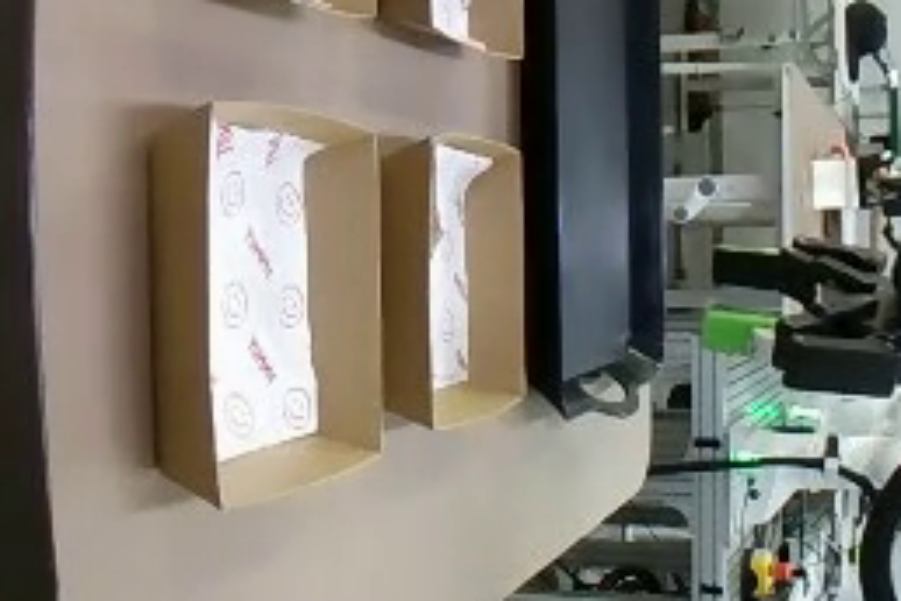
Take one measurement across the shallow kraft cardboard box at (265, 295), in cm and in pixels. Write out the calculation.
Real span ~ 15.7 cm
Endpoints: (263, 105), (269, 497)
Span in pixels = sqrt((269 - 263)**2 + (497 - 105)**2) = 392 px
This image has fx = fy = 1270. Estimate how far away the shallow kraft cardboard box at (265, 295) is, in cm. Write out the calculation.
Depth = focal length * real span / span in pixels = 1270 * 15.7 / 392 = 50.9 cm
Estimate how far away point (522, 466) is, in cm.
80.7
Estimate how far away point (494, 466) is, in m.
0.762
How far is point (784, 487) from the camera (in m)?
2.821
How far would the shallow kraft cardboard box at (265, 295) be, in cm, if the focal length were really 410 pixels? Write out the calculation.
Depth = focal length * real span / span in pixels = 410 * 15.7 / 392 = 16.4 cm
